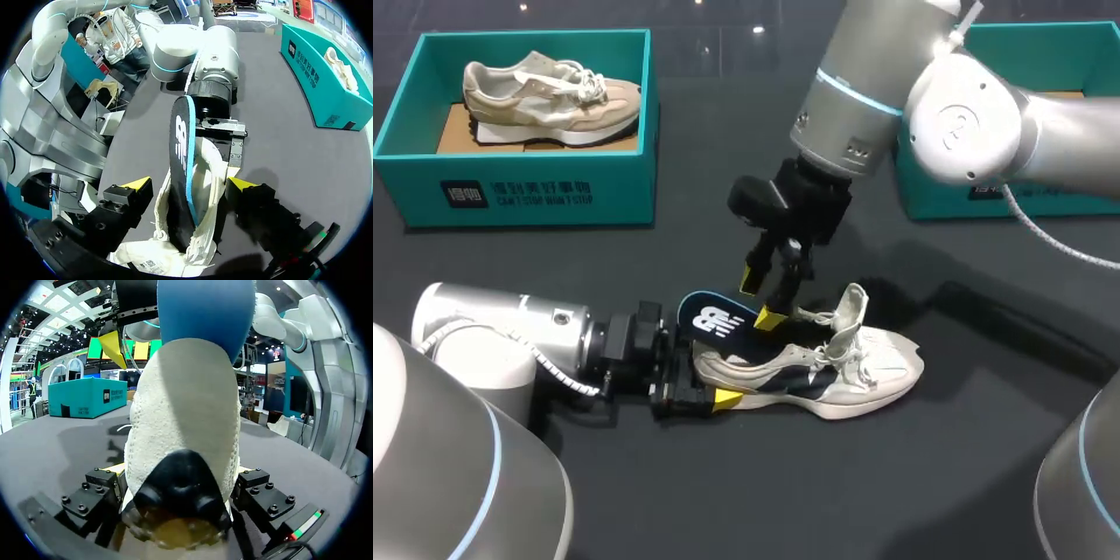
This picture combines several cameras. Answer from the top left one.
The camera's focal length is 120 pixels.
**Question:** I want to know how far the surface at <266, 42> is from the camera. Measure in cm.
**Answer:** roughly 38.0 cm

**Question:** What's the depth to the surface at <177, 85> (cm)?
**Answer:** roughly 39.0 cm

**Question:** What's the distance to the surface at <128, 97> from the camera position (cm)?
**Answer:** roughly 198.3 cm

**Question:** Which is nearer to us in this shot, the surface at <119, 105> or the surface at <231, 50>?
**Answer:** the surface at <231, 50>

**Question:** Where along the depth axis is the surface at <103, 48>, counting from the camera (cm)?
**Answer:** roughly 82.2 cm

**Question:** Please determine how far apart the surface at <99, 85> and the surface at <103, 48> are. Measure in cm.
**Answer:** roughly 96.8 cm

